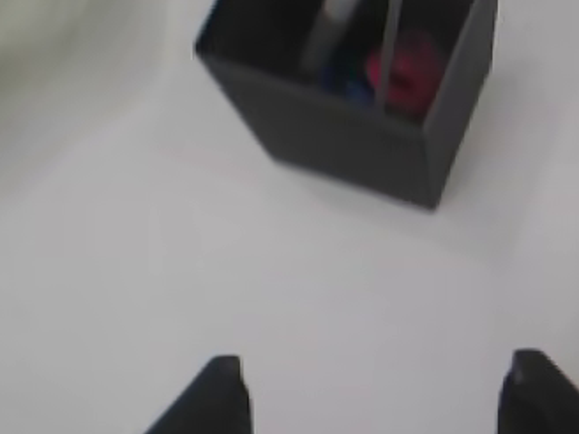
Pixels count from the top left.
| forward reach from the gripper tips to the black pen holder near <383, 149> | 153 millimetres |
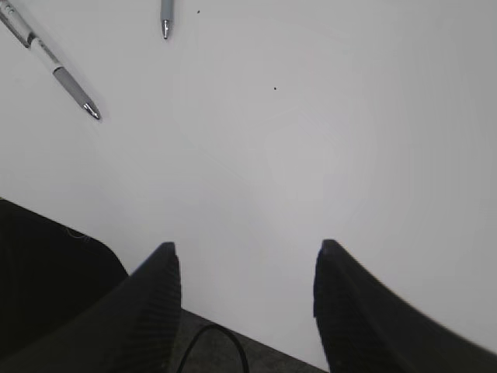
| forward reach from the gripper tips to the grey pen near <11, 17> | 279 millimetres |
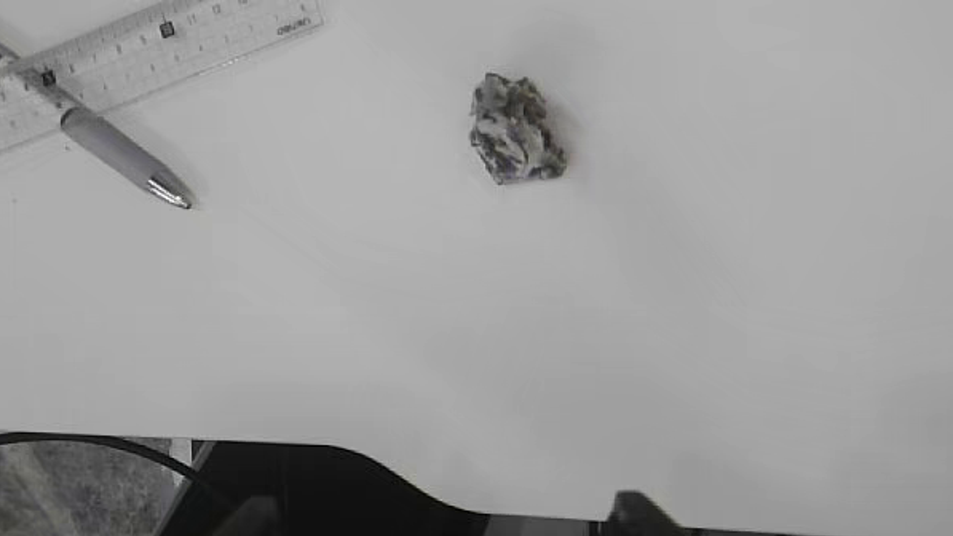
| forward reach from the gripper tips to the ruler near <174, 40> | 210 millimetres |
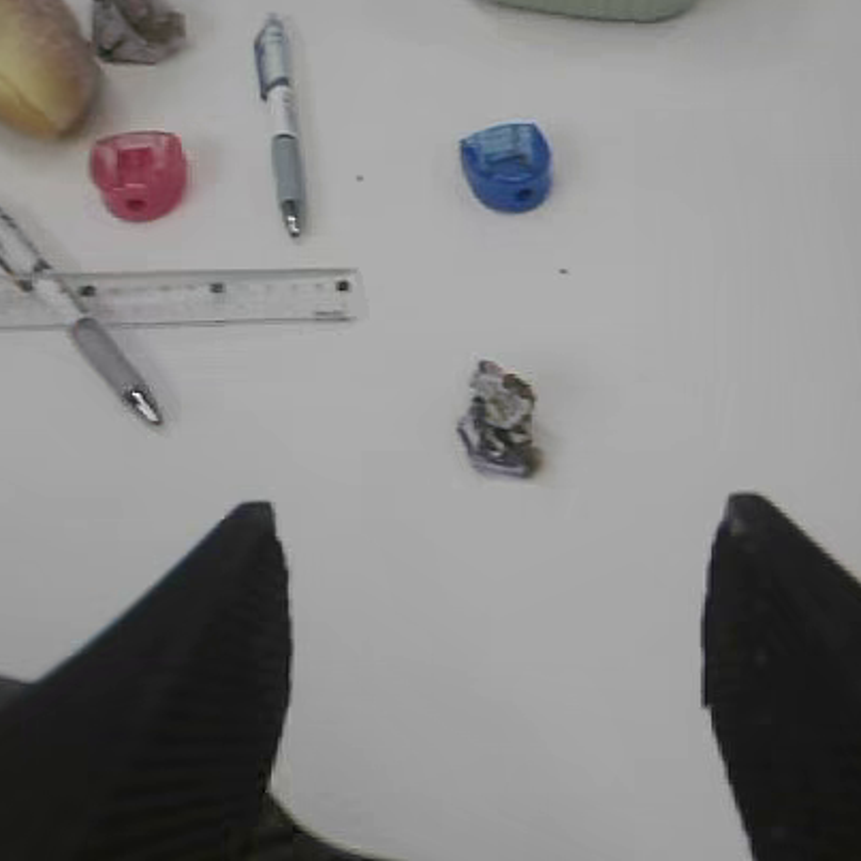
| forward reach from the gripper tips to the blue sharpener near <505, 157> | 330 millimetres |
